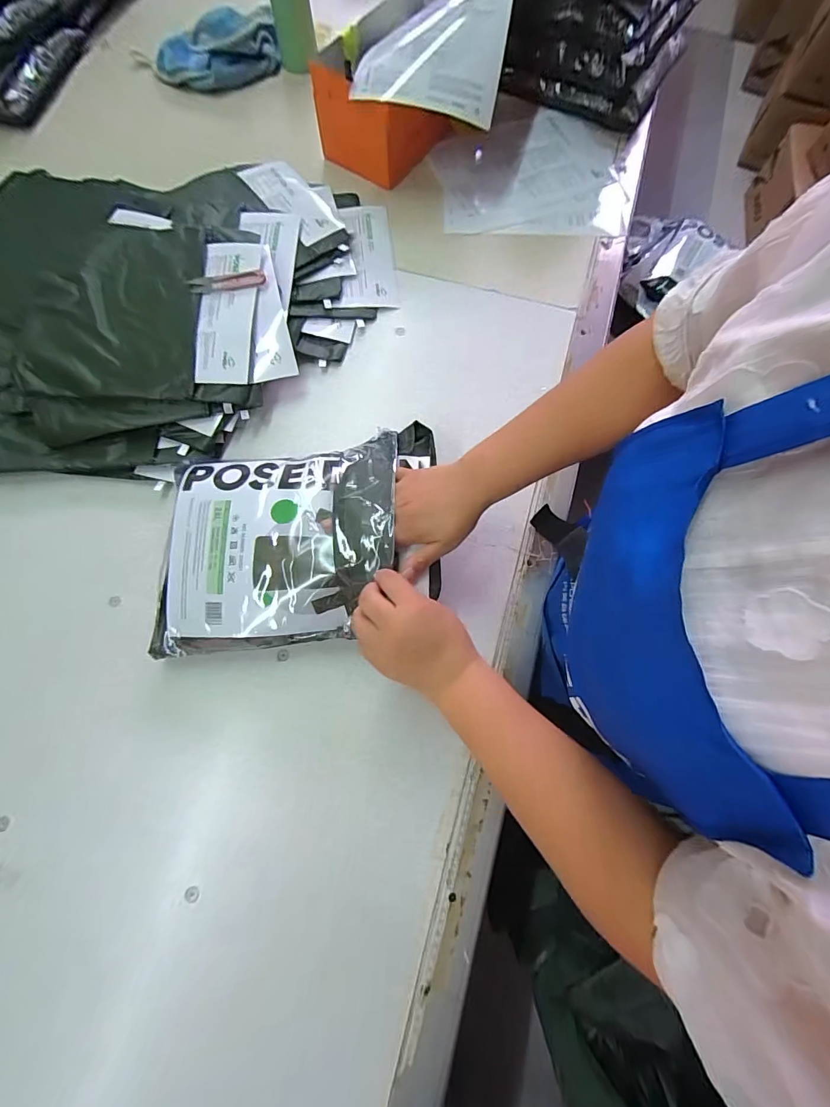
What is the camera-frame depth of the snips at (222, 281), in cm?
54.8
